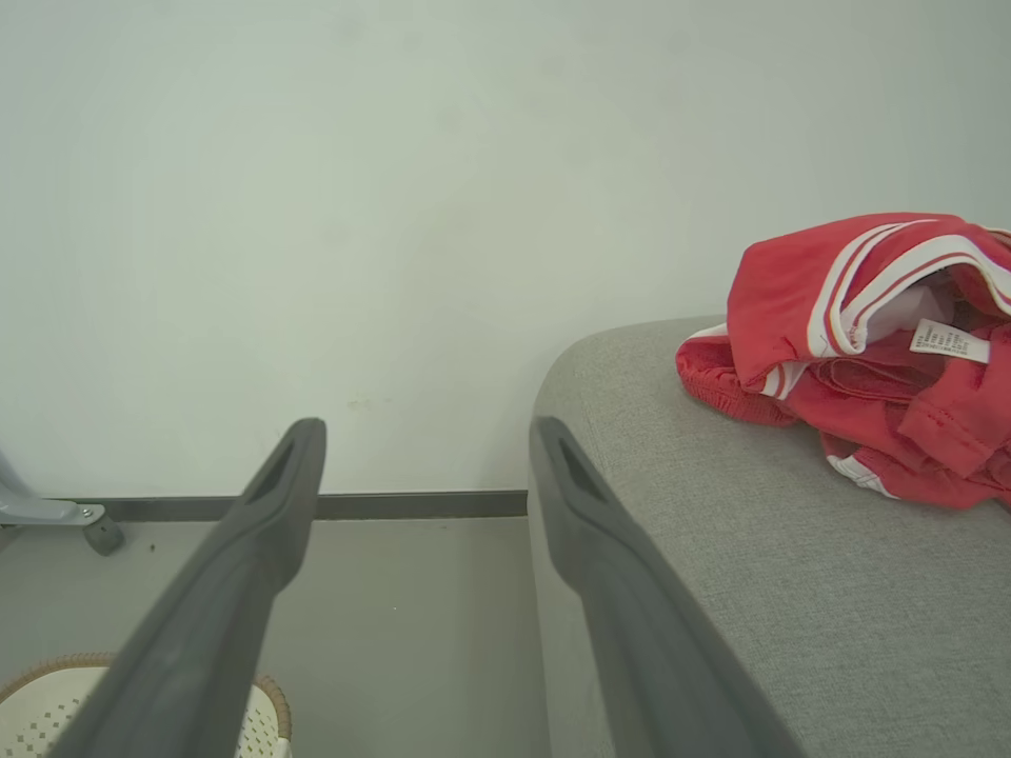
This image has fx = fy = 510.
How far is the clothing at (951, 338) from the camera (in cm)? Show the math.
Actual size ≈ 14.1 cm
Endpoints: (888, 496), (996, 230)
Apparent size = √((996 - 888)² + (496 - 230)²) = 287 px
Distance = focal length · actual size / apparent size = 510 · 14.1 / 287 = 25.1 cm
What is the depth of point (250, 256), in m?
0.61
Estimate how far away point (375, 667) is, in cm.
60.7
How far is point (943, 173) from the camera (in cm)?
48.8
